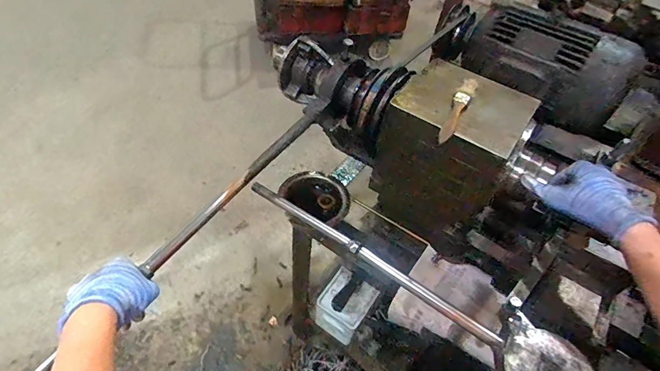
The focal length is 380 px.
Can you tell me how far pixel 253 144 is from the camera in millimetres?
1972

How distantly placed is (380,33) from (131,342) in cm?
200.8

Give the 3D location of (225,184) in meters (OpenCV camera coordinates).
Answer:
(-0.503, -0.006, 1.837)

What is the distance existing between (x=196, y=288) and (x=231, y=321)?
18.3 cm

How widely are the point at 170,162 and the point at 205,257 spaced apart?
20.84 inches

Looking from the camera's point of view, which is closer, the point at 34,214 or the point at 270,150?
the point at 270,150

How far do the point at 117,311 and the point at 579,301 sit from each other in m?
0.567

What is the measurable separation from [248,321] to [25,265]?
2.821 ft

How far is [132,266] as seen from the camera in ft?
1.459

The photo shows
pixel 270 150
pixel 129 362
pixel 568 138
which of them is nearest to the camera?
pixel 270 150

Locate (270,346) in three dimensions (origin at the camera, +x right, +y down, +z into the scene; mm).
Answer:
(-200, 541, 1287)

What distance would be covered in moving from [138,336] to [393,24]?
1.998 m

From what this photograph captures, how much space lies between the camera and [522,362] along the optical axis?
445 millimetres

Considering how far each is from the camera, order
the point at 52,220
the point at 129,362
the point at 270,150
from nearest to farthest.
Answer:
the point at 270,150
the point at 129,362
the point at 52,220

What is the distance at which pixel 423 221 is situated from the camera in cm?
62.7

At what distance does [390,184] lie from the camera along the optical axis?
62.4cm

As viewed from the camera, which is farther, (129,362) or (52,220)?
(52,220)

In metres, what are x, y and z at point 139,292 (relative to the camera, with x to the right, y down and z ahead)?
(-0.214, 0.119, 0.429)

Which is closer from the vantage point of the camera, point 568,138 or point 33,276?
point 568,138

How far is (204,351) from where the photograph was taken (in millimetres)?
1252

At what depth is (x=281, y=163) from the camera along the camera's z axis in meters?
1.837

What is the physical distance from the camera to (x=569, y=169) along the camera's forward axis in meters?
0.495

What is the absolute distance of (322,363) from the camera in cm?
121.2
